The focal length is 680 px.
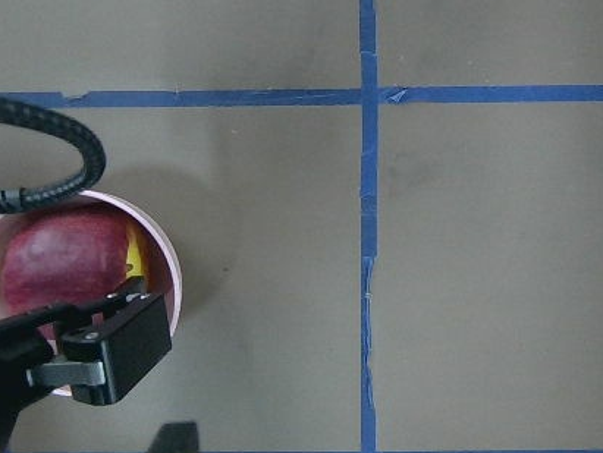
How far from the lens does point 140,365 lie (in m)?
0.30

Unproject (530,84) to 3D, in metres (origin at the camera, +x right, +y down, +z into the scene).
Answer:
(0.139, -0.086, 0.401)

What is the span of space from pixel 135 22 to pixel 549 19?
24.9 cm

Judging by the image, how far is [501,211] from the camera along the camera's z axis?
417 millimetres

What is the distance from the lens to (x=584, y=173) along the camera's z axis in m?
0.41

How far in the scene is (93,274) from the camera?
1.224ft

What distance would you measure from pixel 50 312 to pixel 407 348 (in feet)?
0.74

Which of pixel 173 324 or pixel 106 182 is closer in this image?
pixel 173 324

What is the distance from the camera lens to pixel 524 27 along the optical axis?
1.295 ft

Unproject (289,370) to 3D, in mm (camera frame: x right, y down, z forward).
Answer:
(-7, 93, 449)

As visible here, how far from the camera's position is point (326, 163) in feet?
1.38

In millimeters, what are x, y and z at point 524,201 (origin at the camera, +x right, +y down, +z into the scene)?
(138, -15, 415)

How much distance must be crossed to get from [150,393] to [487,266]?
0.23 m

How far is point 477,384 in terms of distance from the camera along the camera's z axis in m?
0.44

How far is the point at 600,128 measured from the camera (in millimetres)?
402

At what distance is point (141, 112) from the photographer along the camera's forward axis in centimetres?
42.3

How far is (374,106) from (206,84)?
0.10 m

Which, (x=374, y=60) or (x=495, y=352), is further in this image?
(x=495, y=352)

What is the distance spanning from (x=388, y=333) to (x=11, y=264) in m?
0.23

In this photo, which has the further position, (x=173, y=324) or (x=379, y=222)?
(x=379, y=222)

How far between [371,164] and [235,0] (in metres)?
0.13
